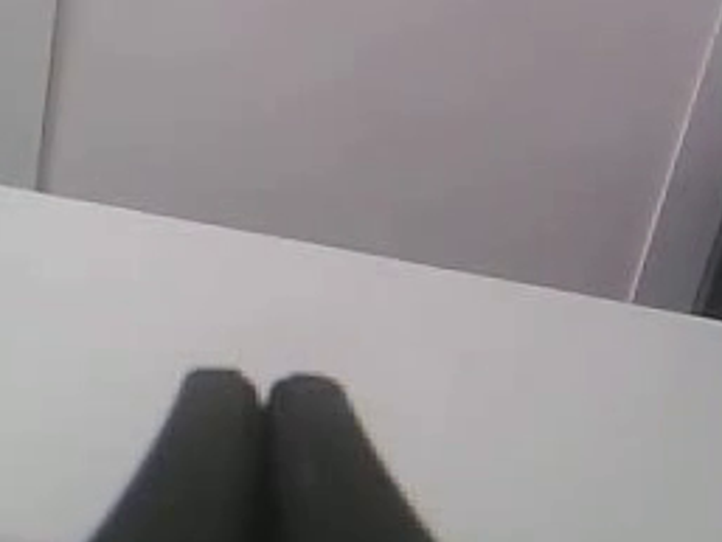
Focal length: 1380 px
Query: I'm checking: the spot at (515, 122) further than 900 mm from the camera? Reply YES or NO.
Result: YES
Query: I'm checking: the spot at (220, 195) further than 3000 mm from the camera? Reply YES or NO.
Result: NO
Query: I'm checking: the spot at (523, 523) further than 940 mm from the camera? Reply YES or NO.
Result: NO
